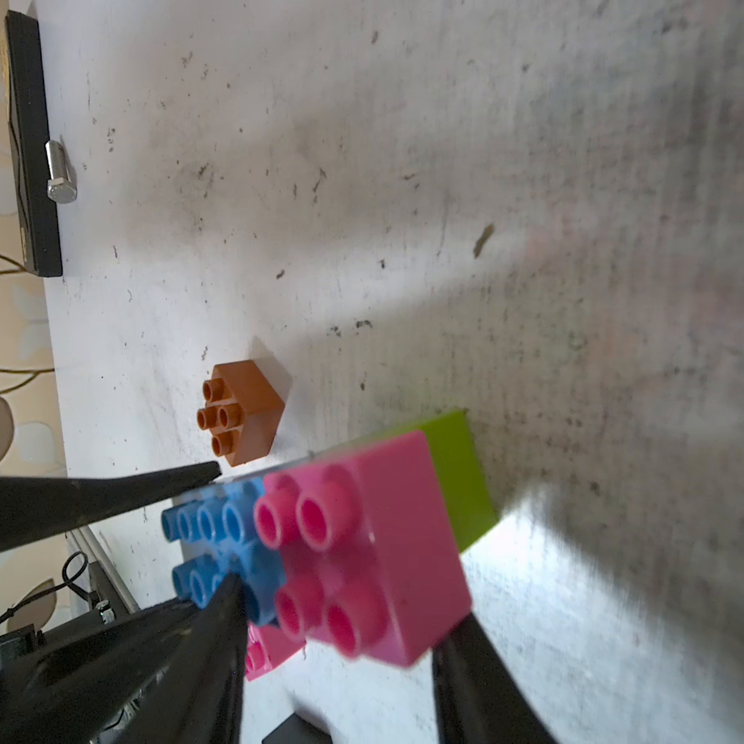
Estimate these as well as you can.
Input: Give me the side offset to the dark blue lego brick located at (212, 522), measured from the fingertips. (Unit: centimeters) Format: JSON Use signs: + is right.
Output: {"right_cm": -3.3}
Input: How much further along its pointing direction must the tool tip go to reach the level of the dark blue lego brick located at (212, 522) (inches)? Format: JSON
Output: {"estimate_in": 0.5}
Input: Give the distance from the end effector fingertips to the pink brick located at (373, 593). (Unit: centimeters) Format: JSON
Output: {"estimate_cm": 2.8}
